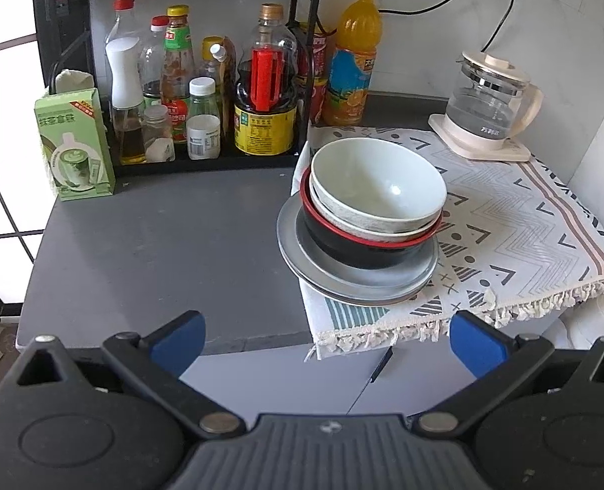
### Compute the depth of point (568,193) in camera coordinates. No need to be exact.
68 centimeters.

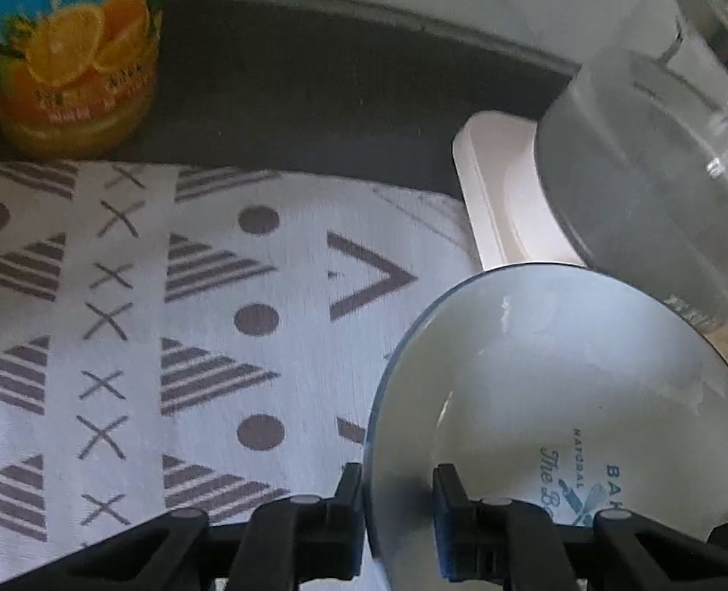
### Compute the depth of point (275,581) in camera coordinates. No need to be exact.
7 centimeters.

